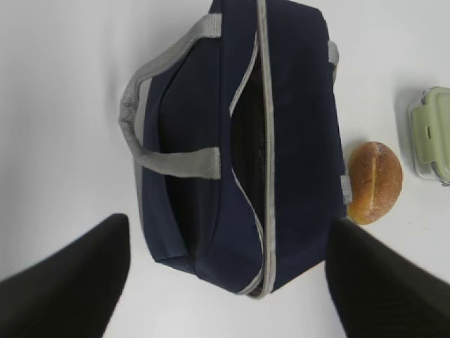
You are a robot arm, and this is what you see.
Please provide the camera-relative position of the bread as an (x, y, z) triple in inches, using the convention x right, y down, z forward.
(7.4, 1.2, 17.3)
